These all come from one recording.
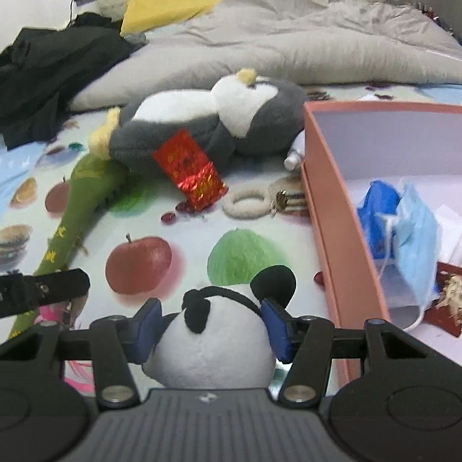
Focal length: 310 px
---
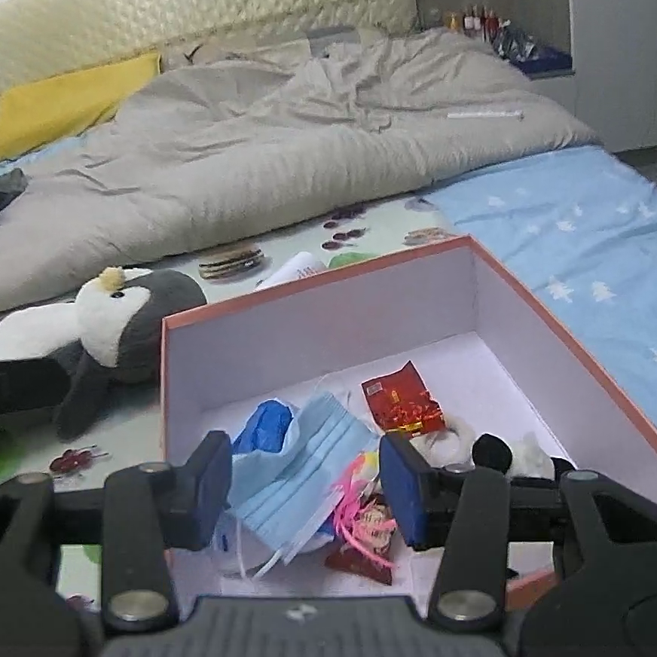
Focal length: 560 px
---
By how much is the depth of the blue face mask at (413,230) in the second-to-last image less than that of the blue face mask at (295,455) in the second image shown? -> 173 millimeters
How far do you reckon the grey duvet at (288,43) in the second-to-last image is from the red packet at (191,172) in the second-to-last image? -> 432 millimeters
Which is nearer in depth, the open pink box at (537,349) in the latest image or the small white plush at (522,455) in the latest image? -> the small white plush
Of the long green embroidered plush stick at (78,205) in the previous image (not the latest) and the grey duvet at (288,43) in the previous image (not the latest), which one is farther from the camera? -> the grey duvet
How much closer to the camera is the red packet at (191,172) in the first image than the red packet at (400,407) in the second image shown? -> 81 millimeters
